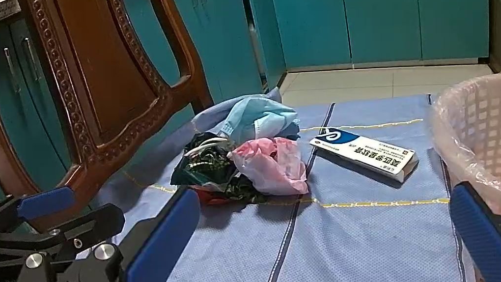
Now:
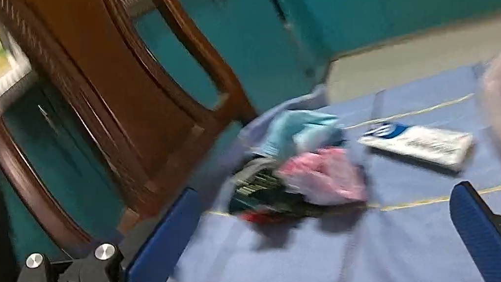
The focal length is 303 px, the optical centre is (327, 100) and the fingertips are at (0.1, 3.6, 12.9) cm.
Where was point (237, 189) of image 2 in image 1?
[189, 163]
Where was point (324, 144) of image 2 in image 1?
[279, 134]
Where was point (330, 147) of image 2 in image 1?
[285, 138]
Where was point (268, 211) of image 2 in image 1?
[215, 191]
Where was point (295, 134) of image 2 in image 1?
[254, 119]
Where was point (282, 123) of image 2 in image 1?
[244, 106]
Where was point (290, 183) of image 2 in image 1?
[242, 164]
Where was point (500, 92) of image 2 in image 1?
[449, 119]
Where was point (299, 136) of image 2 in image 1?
[258, 121]
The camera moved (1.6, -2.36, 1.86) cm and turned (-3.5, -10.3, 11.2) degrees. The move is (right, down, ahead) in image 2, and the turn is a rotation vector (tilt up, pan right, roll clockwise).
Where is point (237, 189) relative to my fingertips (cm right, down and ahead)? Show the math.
In image 1: (189, 163)
Lens distortion: noticeable, but triangulation still works here
Without the rotation = (189, 163) rotated by (3.5, 10.3, -11.2) degrees = (263, 160)
Parallax in y = 160 - 189 = -29 px
Pixels from centre = 160 - 100 = 60 px
Depth = (focal length · move down - pixels from centre · move ahead) / parallax = (303 · (-2.36) - 60 · 1.86) / (-29) = (-715.08 - 111.6) / (-29) = -826.68 / (-29) = 28.5 cm
Right of the camera ≈ -8.9 cm
Down from the camera ≈ 8.9 cm
From the fingertips = (right, down, depth) - fingertips = (-8.9, 8.9, 28.5) - (0.1, 3.6, 12.9) = (-9.0, 5.3, 15.6) cm
Between the fingers? no
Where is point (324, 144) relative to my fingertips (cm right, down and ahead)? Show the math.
In image 1: (279, 134)
Lens distortion: small
Without the rotation = (279, 134) rotated by (3.5, 10.3, -11.2) degrees = (339, 118)
Parallax in y = 118 - 144 = -26 px
Pixels from centre = 118 - 100 = 18 px
Depth = (focal length · move down - pixels from centre · move ahead) / parallax = (303 · (-2.36) - 18 · 1.86) / (-26) = (-715.08 - 33.48) / (-26) = -748.56 / (-26) = 28.8 cm
Right of the camera = (x - centre x) · depth / focal length = (324 - 327) · 28.8 / 303 = -0.3 cm
Down from the camera = (y - centre y) · depth / focal length = (144 - 100) · 28.8 / 303 = 4.2 cm
From the fingertips = (right, down, depth) - fingertips = (-0.3, 4.2, 28.8) - (0.1, 3.6, 12.9) = (-0.4, 0.6, 15.9) cm
Between the fingers? no
